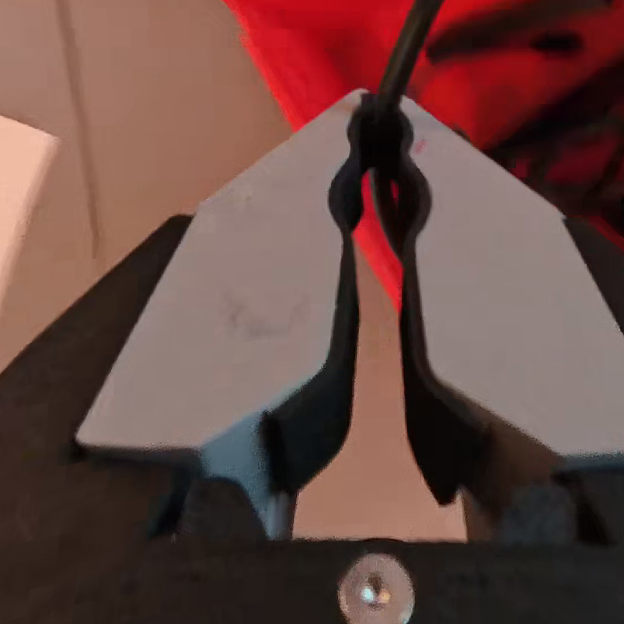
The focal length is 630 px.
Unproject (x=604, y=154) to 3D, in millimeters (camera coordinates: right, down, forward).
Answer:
(153, -83, 301)

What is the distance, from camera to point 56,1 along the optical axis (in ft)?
1.543

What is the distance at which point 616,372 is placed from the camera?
72mm

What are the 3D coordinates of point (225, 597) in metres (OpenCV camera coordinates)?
(-0.006, 0.021, 0.058)

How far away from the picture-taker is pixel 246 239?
93mm

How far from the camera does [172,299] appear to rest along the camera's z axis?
8.6 centimetres

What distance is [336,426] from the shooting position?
8.2 centimetres

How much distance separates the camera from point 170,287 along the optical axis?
0.087 metres

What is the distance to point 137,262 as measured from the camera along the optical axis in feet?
0.299

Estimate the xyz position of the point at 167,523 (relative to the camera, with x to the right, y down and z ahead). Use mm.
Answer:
(-13, 18, 68)

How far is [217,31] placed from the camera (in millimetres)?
411

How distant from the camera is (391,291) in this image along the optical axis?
28.4 cm
